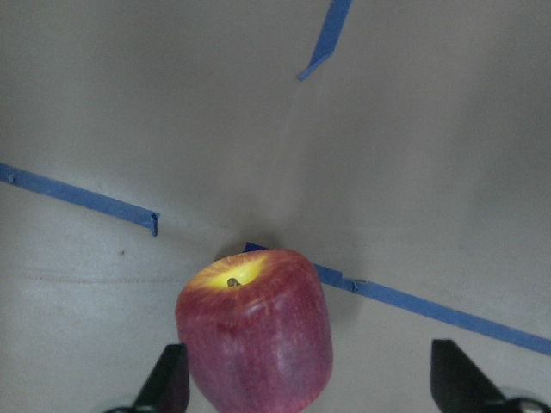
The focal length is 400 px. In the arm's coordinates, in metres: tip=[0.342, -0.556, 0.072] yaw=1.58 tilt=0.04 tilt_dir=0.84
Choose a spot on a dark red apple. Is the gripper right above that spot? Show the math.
Dark red apple: pixel (253, 320)
Spot straight below the gripper: (303, 334)
Error right in the picture ~ -0.022 m
Error up in the picture ~ 0.008 m
Picture right, in the arm's axes = (cos(yaw), sin(yaw)) = (cos(1.58), sin(1.58)) = (-0.009, 1.000)
Picture up, in the arm's axes = (-sin(yaw), cos(yaw)) = (-1.000, -0.009)
Move = error right * picture right + error up * picture up = -0.022 * (-0.009, 1.000) + 0.008 * (-1.000, -0.009) = (-0.008, -0.022) m
Goal = tip + move = (0.342, -0.556) + (-0.008, -0.022) = (0.334, -0.578) m
Distance to move = sqrt((-0.008)**2 + (-0.022)**2) = 0.023 m
Lined up (within 0.02 m)? 0.023 >= 0.02, so no
